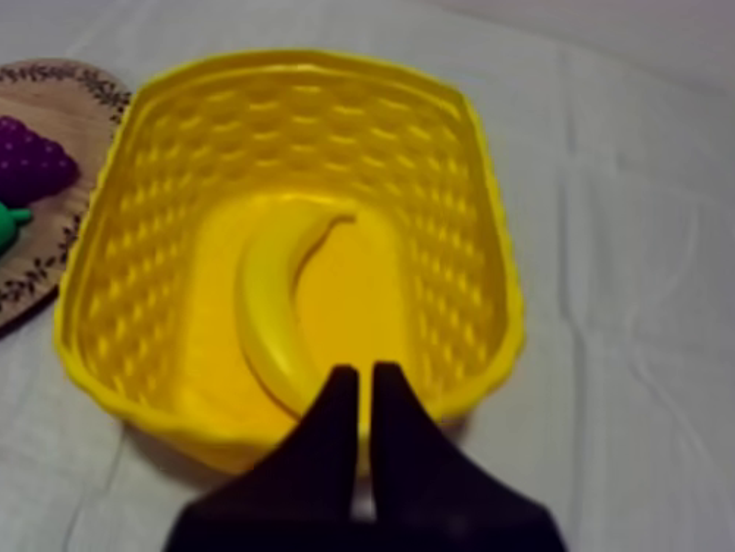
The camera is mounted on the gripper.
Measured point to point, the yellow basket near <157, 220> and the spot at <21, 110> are twenty-four centimetres apart.
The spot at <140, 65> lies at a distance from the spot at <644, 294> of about forty-six centimetres.
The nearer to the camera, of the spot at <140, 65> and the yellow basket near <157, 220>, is the yellow basket near <157, 220>.
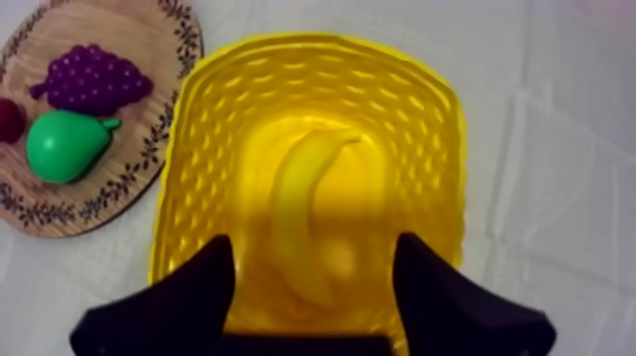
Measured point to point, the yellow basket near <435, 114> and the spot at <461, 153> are four centimetres apart.
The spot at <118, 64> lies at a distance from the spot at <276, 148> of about seventeen centimetres.
